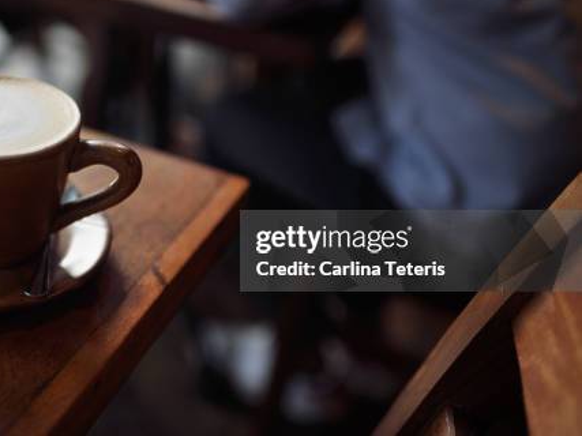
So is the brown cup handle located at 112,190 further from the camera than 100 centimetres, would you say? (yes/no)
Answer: No
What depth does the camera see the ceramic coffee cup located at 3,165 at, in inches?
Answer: 22 inches, roughly.
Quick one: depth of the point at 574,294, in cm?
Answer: Roughly 53 centimetres from the viewpoint.
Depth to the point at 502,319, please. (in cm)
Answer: It's about 57 centimetres away.
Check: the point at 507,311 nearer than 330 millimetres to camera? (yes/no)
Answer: No
